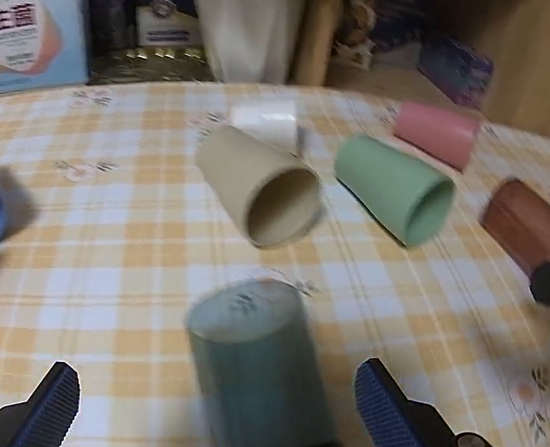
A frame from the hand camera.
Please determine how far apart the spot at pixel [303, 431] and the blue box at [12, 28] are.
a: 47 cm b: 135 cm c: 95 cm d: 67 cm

d

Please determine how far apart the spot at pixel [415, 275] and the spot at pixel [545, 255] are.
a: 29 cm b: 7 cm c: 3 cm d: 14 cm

d

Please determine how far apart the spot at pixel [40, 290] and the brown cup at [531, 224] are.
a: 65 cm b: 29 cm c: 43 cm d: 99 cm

c

